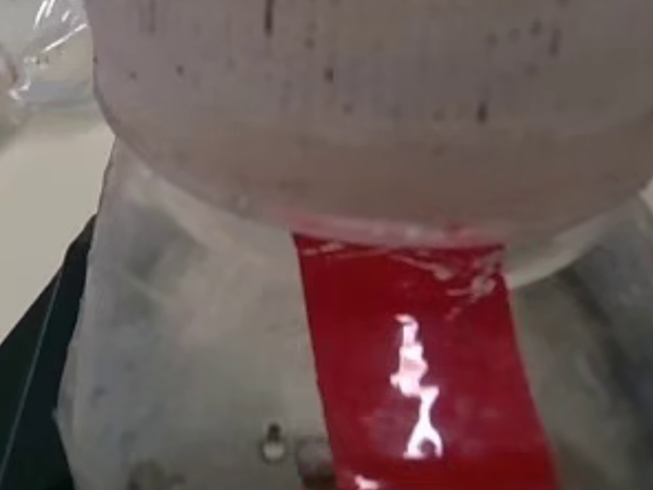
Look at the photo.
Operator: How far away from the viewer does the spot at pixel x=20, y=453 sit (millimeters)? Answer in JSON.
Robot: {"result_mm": 62}
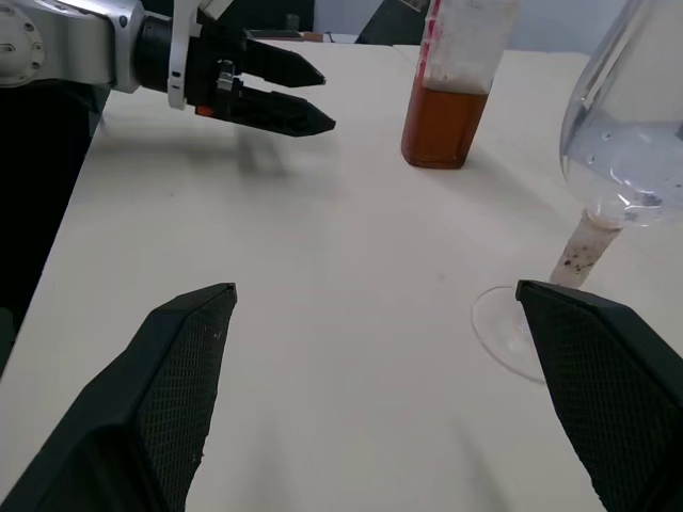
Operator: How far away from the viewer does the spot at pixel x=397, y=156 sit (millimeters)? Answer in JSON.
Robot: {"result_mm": 372}
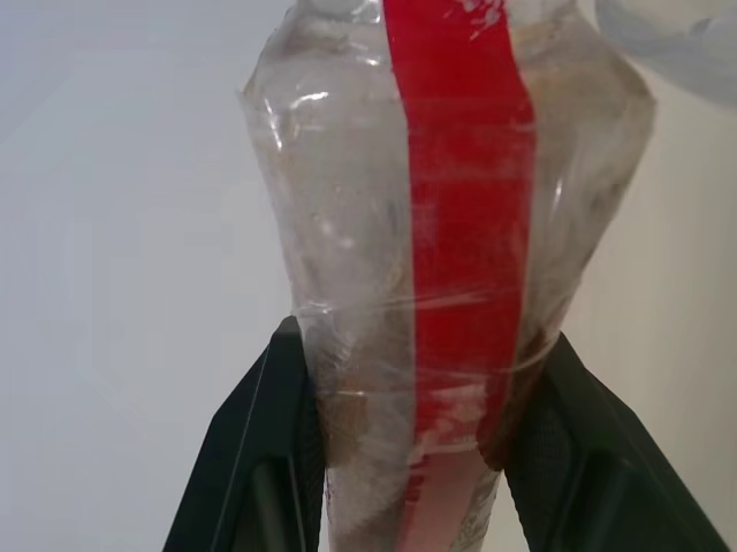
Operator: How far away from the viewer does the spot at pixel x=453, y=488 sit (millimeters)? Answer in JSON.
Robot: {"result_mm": 72}
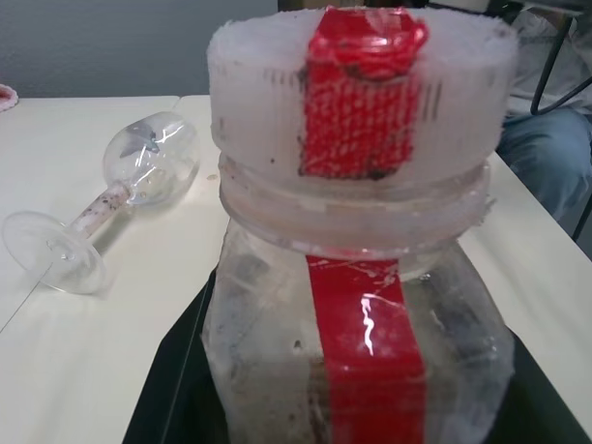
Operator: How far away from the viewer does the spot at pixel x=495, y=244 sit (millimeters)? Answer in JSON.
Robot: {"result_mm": 293}
